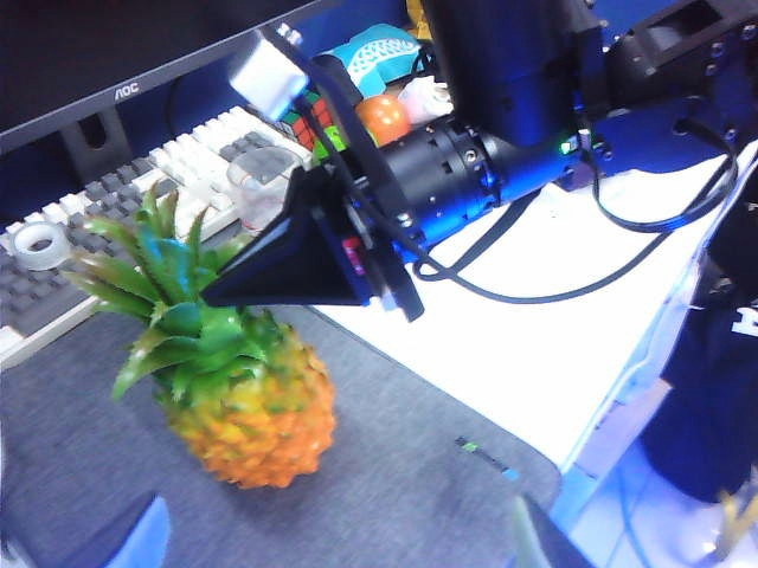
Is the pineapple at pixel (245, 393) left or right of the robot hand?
Left.

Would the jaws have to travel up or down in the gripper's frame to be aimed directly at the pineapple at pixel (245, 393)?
Down.

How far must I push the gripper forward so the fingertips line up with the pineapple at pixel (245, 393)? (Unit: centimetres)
Around 17.3 cm.

